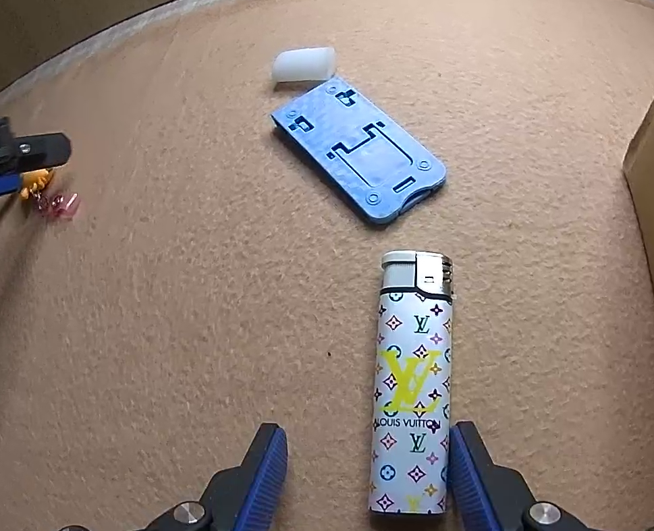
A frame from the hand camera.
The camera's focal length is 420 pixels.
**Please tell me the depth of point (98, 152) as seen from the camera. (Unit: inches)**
About 9.0 in.

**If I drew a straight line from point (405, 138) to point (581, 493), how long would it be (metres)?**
The distance is about 0.155 m.

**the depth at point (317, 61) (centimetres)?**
19.9 cm or so.

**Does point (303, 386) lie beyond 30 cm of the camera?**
Nope.

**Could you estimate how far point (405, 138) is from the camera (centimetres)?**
17.1 cm, roughly.

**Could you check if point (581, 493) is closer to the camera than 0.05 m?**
Nope.

